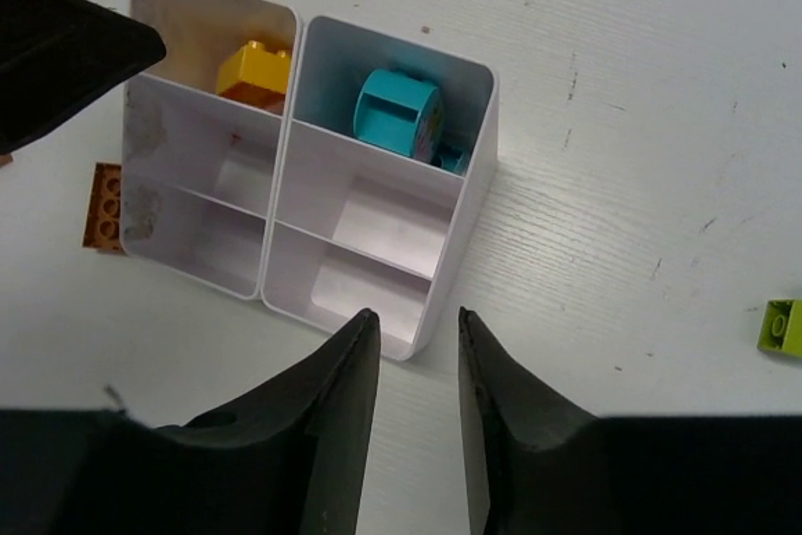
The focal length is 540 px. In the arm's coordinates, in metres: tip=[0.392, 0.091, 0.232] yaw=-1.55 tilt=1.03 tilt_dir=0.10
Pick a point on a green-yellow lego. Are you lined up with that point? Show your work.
Green-yellow lego: pixel (792, 330)
Spot straight below the gripper: (472, 331)
Error right in the image ≈ 0.186 m
Error up in the image ≈ 0.000 m
Image right, in the arm's axes = (cos(yaw), sin(yaw)) = (cos(-1.55), sin(-1.55)) = (0.021, -1.000)
Image up, in the arm's axes = (-sin(yaw), cos(yaw)) = (1.000, 0.021)
Move = error right × image right + error up × image up = 0.186 × (0.021, -1.000) + 0.000 × (1.000, 0.021) = (0.004, -0.186) m
New position = tip + move = (0.392, 0.091) + (0.004, -0.186) = (0.396, -0.095) m
Distance to move = √(0.004² + (-0.186)²) = 0.186 m
Lined up (within 0.02 m)? 0.186 ≥ 0.02, so no
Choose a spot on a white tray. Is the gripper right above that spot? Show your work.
White tray: pixel (297, 216)
Spot straight below the gripper: (472, 331)
Error right in the image ≈ -0.098 m
Error up in the image ≈ 0.064 m
Image right, in the arm's axes = (cos(yaw), sin(yaw)) = (cos(-1.55), sin(-1.55)) = (0.021, -1.000)
Image up, in the arm's axes = (-sin(yaw), cos(yaw)) = (1.000, 0.021)
Move = error right × image right + error up × image up = -0.098 × (0.021, -1.000) + 0.064 × (1.000, 0.021) = (0.062, 0.099) m
New position = tip + move = (0.392, 0.091) + (0.062, 0.099) = (0.454, 0.190) m
Distance to move = √(0.062² + 0.099²) = 0.117 m
Lined up (within 0.02 m)? 0.117 ≥ 0.02, so no
